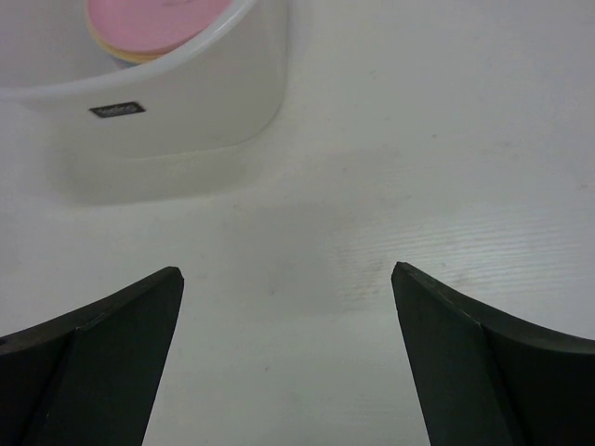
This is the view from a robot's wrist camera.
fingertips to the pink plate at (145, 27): 0.349 m
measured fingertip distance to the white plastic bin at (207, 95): 0.199 m
